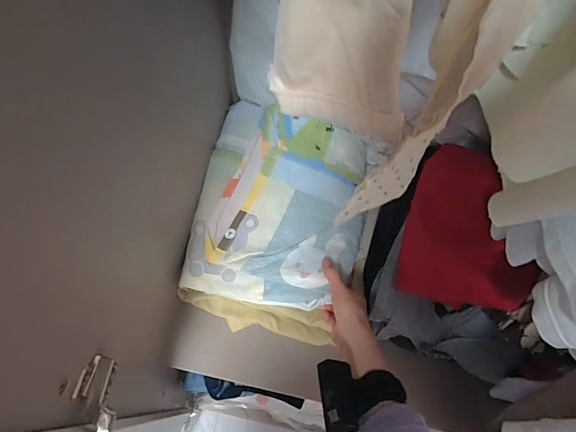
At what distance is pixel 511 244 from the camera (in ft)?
1.224

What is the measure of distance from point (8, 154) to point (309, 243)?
40.3cm

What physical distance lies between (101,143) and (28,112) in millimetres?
89

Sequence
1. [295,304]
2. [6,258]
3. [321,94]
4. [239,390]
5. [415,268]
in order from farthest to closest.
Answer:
[239,390]
[295,304]
[415,268]
[6,258]
[321,94]

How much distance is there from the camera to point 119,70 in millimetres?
461

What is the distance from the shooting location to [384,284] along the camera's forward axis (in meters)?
0.578

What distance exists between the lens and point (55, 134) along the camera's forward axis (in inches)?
17.29

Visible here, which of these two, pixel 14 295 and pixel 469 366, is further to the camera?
pixel 469 366

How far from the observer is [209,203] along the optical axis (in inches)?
24.14

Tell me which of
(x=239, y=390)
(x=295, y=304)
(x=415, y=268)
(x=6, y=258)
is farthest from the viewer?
(x=239, y=390)

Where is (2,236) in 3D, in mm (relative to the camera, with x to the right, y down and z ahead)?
(-319, 23, 424)

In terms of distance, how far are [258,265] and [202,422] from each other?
27.83 inches

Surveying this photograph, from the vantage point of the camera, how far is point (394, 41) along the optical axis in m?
0.127

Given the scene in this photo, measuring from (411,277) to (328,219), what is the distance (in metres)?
0.158

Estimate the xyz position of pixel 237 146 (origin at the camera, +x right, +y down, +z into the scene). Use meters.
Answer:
(-0.086, -0.118, 0.645)

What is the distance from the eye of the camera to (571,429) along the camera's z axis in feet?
1.059

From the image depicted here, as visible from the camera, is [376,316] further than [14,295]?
Yes

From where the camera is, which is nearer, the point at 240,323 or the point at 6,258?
the point at 6,258

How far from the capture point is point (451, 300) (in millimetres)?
513

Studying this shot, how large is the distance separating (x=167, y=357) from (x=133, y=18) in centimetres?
49.8

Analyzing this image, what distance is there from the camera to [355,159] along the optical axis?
68.7 centimetres

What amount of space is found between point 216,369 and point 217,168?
0.342m

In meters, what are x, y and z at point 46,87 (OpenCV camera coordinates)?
(-0.261, -0.139, 0.410)
